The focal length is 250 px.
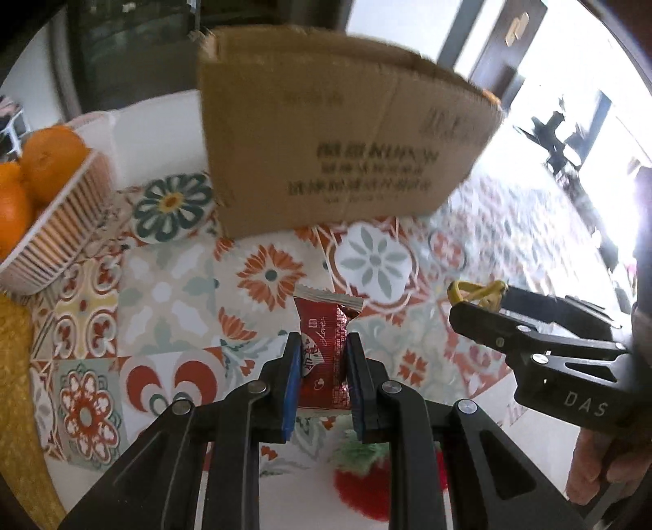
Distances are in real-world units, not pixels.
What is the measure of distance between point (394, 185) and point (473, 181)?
248 millimetres

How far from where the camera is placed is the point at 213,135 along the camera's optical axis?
111mm

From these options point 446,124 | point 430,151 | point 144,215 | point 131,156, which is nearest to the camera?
point 446,124

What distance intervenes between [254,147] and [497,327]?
0.163 m

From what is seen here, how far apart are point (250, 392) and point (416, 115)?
177mm

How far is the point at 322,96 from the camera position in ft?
0.355

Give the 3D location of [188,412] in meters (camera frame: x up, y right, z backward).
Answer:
(-0.043, -0.043, -0.063)

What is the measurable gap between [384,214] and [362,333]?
0.121m

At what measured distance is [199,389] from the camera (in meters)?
0.148

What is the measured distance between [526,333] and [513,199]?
1.378 ft

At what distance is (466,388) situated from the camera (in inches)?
7.16

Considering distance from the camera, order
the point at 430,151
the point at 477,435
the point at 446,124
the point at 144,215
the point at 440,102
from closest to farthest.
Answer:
the point at 477,435, the point at 440,102, the point at 446,124, the point at 430,151, the point at 144,215

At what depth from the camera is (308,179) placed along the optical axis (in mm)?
167

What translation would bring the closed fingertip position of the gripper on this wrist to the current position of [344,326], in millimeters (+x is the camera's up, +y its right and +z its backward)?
(11, 11, 14)

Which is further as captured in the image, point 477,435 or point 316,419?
point 316,419

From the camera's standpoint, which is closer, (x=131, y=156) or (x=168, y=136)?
(x=131, y=156)

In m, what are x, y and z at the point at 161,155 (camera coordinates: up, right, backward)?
(0.157, -0.207, -0.245)

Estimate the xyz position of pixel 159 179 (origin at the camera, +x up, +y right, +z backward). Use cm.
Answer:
(11.2, -18.7, -22.6)

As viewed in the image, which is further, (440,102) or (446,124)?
(446,124)

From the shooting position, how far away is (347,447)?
14.8 cm

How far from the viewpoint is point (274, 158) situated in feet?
0.460

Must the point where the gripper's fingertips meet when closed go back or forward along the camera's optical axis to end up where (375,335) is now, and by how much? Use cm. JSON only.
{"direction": "forward", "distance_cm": 6.1}

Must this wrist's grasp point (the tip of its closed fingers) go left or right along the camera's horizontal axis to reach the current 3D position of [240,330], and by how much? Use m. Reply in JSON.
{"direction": "left", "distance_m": 0.060}

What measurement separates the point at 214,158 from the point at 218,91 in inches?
1.75

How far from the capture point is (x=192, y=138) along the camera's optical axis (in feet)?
0.875

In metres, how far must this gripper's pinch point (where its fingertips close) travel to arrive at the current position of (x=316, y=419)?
0.069

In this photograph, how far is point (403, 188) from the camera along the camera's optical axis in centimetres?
20.5
